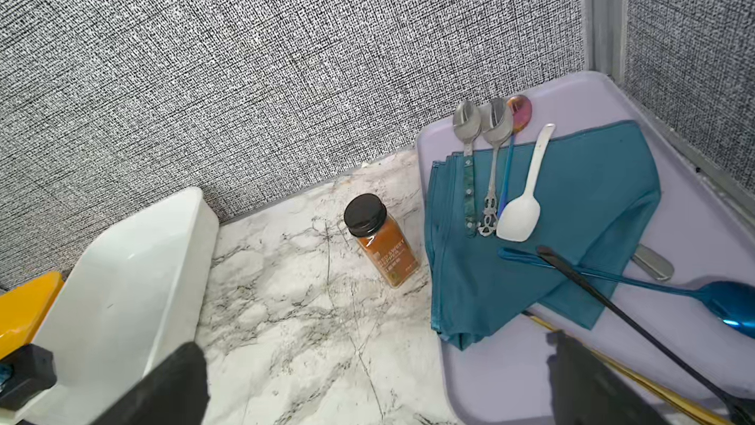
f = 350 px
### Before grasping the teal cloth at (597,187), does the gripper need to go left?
no

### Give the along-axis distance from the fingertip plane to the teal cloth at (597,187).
Roughly 268 millimeters.

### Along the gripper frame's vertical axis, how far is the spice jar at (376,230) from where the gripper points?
127 millimeters down.

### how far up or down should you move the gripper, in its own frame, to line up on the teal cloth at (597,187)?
102 millimeters down.

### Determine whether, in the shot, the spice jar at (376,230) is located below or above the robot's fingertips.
Above.

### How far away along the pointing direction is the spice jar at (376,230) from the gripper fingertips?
228 millimeters forward.

